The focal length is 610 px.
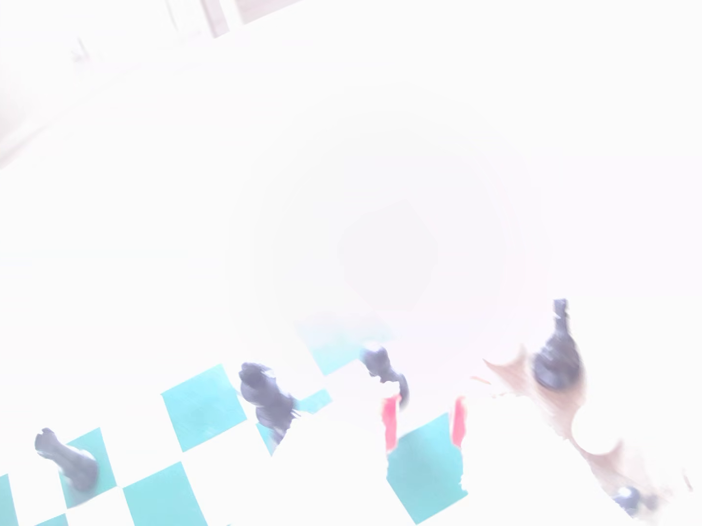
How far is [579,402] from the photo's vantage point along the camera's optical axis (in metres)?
0.228

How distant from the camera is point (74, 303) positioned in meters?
0.321

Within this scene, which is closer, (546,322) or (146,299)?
(546,322)

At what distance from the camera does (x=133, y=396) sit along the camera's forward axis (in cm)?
27.0

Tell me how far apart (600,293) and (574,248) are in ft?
0.098

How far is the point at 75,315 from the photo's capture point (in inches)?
12.34

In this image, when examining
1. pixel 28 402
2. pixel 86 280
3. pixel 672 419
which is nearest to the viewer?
pixel 672 419

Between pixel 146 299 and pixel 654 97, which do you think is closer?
pixel 146 299

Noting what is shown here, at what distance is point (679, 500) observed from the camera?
0.187 m

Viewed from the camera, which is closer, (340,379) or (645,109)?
(340,379)

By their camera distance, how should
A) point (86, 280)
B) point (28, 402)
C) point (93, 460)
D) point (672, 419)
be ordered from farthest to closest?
point (86, 280)
point (28, 402)
point (93, 460)
point (672, 419)

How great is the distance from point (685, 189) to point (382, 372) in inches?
8.00

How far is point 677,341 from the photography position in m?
0.234

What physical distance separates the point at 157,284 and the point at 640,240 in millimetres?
257

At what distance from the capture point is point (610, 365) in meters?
0.235

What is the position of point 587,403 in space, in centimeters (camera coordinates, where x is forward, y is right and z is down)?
(22.6, 9.6, 5.8)

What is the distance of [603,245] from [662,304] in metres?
0.045

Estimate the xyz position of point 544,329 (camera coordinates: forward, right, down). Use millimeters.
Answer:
(253, 85, 29)

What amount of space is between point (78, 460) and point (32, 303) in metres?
0.136

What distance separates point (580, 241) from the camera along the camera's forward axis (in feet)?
0.920

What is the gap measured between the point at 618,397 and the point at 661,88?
24.9 cm

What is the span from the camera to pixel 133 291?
0.317 metres

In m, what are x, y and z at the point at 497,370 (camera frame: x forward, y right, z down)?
(0.246, 0.061, 0.046)
